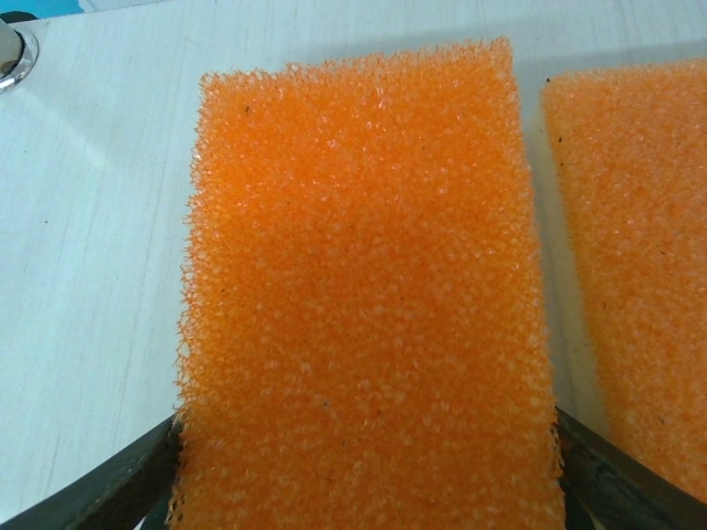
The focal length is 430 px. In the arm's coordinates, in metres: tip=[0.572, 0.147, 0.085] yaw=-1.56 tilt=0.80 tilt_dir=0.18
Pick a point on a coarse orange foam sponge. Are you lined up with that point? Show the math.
Coarse orange foam sponge: pixel (365, 276)
Spot straight below the gripper: (366, 423)
Error right in the picture ≈ 0.002 m
Error up in the picture ≈ 0.029 m
Picture right, in the arm's axes = (cos(yaw), sin(yaw)) = (cos(-1.56), sin(-1.56)) = (0.011, -1.000)
Picture up, in the arm's axes = (-sin(yaw), cos(yaw)) = (1.000, 0.011)
Move = error right × picture right + error up × picture up = 0.002 × (0.011, -1.000) + 0.029 × (1.000, 0.011) = (0.029, -0.002) m
New position = tip + move = (0.572, 0.147) + (0.029, -0.002) = (0.601, 0.145) m
Distance to move = √(0.029² + (-0.002)²) = 0.029 m
Lined up (within 0.02 m)? 0.029 ≥ 0.02, so no
